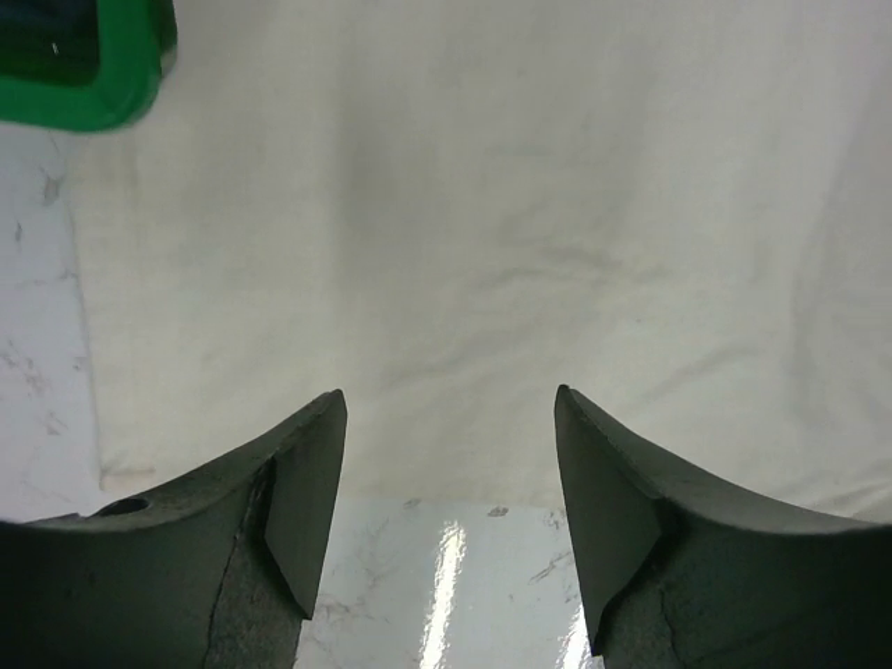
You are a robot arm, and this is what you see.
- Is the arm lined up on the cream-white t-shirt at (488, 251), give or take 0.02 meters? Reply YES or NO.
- NO
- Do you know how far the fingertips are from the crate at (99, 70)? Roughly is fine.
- roughly 0.13 meters
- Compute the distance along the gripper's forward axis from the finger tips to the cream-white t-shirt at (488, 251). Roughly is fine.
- roughly 0.10 meters
